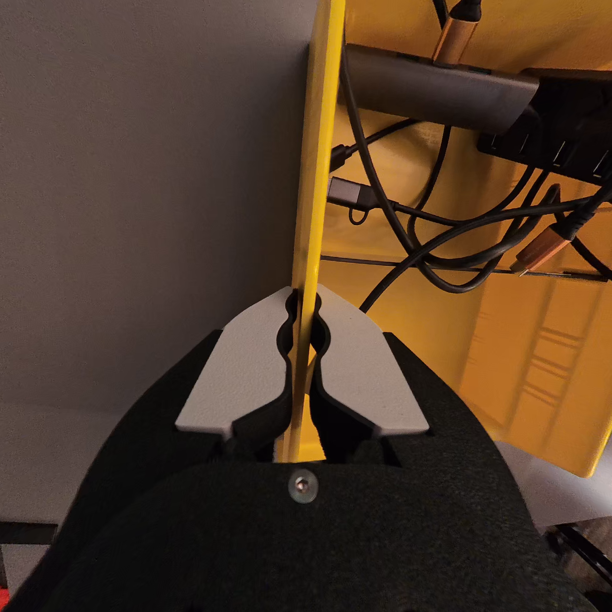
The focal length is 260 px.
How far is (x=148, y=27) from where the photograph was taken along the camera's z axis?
0.484ft

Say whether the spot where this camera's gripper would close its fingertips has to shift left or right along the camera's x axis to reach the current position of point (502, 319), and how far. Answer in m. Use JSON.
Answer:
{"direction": "right", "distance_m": 0.173}

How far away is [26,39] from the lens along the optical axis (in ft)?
0.451

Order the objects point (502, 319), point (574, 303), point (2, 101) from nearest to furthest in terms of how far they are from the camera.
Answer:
point (2, 101) → point (574, 303) → point (502, 319)

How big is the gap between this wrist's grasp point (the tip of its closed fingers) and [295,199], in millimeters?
83

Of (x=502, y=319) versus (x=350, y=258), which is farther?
(x=502, y=319)

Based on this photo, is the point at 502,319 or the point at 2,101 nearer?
the point at 2,101

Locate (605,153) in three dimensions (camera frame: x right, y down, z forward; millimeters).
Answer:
(158, -80, 135)

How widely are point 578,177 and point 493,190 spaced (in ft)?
0.210

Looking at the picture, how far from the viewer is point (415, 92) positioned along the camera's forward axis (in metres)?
0.148

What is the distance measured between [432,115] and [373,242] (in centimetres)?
8.4

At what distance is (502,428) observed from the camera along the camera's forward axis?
0.223 m

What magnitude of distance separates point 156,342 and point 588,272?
309mm

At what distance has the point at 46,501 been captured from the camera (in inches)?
7.99

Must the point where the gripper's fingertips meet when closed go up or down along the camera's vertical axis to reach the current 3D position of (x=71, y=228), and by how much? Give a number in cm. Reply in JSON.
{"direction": "up", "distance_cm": 4.1}

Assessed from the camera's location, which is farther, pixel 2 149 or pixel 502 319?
pixel 502 319

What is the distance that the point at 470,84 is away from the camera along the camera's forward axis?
0.471 ft

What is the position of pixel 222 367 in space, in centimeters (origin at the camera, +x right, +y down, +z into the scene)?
(-2.6, 1.9, 7.9)

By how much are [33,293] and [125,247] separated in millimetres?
64

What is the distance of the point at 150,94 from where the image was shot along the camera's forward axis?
15.5 centimetres

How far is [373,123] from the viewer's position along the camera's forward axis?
17.9cm

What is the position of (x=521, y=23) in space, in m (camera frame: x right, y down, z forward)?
(0.118, -0.155, 0.140)

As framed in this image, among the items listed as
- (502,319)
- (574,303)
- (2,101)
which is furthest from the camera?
(502,319)

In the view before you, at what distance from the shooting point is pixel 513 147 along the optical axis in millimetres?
171

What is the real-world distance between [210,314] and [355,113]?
0.156m

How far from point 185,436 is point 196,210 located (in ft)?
0.515

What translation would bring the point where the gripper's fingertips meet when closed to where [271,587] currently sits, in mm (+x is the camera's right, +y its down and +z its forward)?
(-4, 50, -106)
